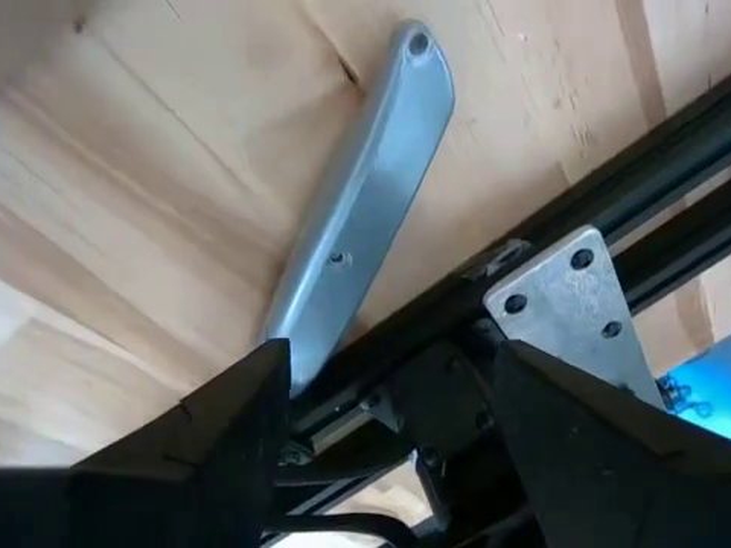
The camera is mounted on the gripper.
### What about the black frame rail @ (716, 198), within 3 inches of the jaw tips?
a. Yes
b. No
b

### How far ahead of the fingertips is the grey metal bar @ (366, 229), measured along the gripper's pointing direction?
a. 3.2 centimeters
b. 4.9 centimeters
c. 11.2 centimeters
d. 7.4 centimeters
d

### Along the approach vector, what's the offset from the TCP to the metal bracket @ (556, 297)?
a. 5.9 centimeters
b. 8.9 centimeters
b

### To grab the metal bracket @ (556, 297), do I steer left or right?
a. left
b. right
b

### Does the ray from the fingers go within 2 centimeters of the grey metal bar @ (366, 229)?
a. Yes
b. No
a

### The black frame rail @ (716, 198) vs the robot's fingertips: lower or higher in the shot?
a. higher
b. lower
a

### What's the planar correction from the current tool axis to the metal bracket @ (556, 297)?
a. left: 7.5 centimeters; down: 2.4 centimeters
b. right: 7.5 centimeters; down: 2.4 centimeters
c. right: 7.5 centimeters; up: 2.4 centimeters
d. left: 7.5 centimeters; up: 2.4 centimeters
b

